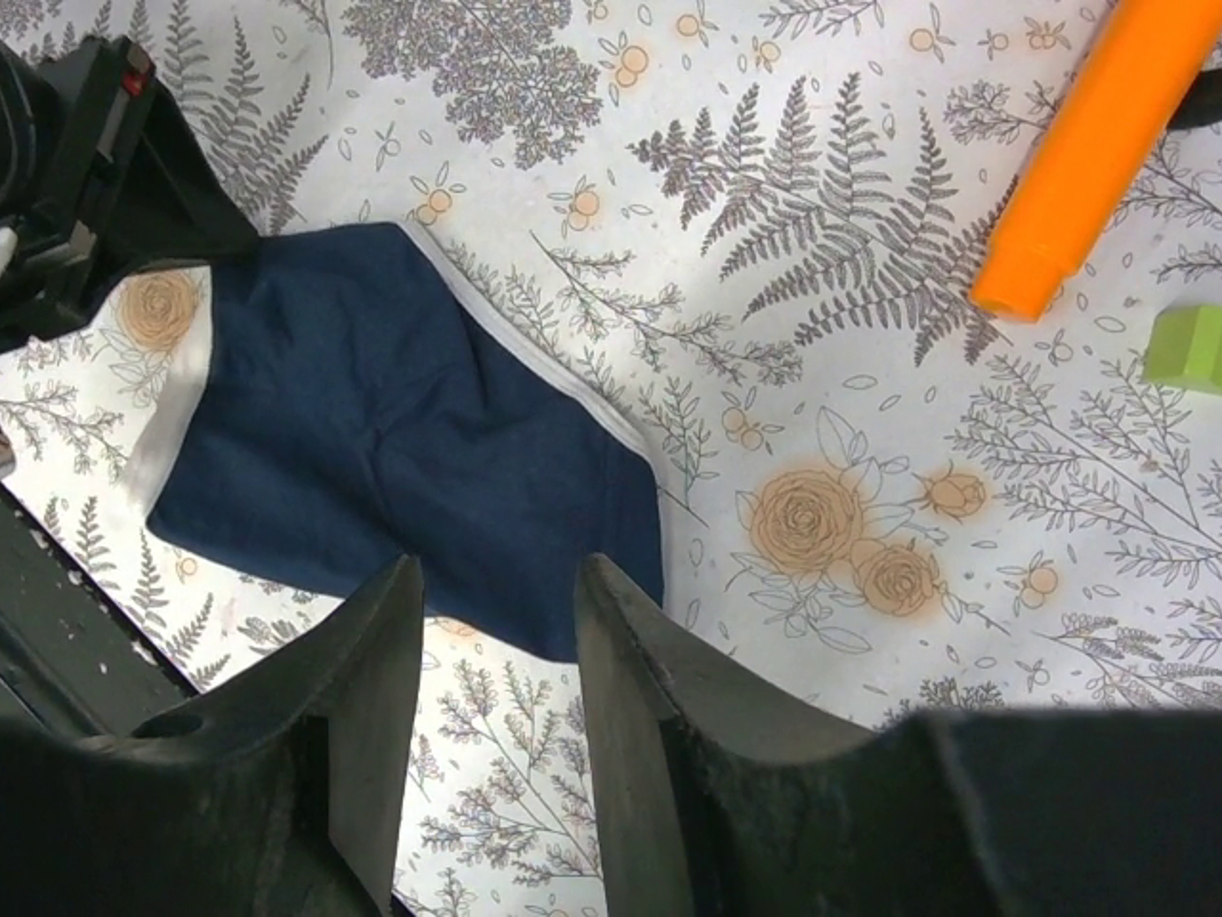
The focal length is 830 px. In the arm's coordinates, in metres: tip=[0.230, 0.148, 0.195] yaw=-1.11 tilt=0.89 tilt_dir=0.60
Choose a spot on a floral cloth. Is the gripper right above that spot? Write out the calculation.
Floral cloth: at (986, 526)
Spot straight below the gripper: (584, 511)
Error right in the image ≈ 0.152 m
Error up in the image ≈ -0.005 m
Image right, in the arm's axes = (cos(yaw), sin(yaw)) = (cos(-1.11), sin(-1.11)) = (0.445, -0.896)
Image up, in the arm's axes = (-sin(yaw), cos(yaw)) = (0.896, 0.445)
Move = error right × image right + error up × image up = 0.152 × (0.445, -0.896) + (-0.005) × (0.896, 0.445) = (0.063, -0.138) m
Target = tip + move = (0.230, 0.148) + (0.063, -0.138) = (0.293, 0.010) m
Distance to move = √(0.063² + (-0.138)²) = 0.152 m
Lined up (within 0.02 m)? 0.152 ≥ 0.02, so no
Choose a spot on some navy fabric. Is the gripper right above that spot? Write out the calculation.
Navy fabric: at (384, 444)
Spot straight below the gripper: (584, 511)
Error right in the image ≈ -0.083 m
Error up in the image ≈ 0.029 m
Image right, in the arm's axes = (cos(yaw), sin(yaw)) = (cos(-1.11), sin(-1.11)) = (0.445, -0.896)
Image up, in the arm's axes = (-sin(yaw), cos(yaw)) = (0.896, 0.445)
Move = error right × image right + error up × image up = -0.083 × (0.445, -0.896) + 0.029 × (0.896, 0.445) = (-0.011, 0.087) m
Target = tip + move = (0.230, 0.148) + (-0.011, 0.087) = (0.219, 0.235) m
Distance to move = √((-0.011)² + 0.087²) = 0.088 m
Lined up (within 0.02 m)? 0.088 ≥ 0.02, so no
